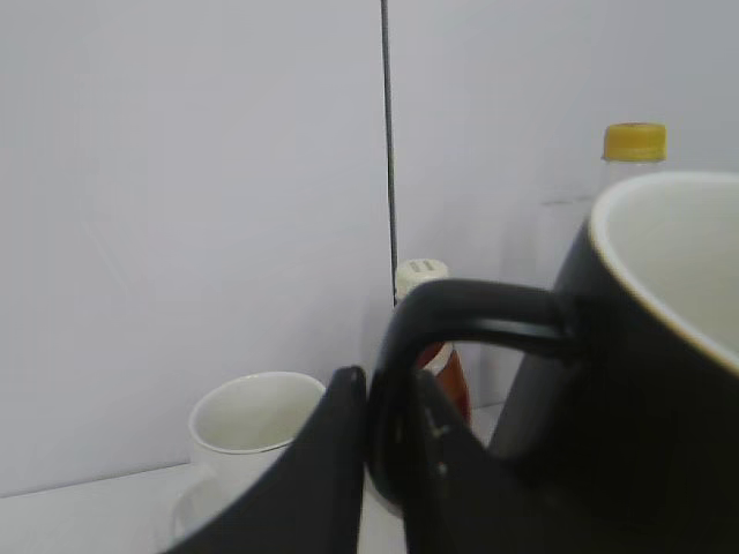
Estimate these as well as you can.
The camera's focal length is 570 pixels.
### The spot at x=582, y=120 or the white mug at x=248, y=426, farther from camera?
the spot at x=582, y=120

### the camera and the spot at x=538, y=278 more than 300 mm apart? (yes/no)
yes

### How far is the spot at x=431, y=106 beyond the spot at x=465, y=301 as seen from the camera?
~300 mm

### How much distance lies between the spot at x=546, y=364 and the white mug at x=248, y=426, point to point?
~299 mm

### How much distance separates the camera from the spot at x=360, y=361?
~438 mm

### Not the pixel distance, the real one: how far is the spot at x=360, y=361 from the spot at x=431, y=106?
~197 mm

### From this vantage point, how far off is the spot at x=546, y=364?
~98 mm

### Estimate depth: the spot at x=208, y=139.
~364 mm

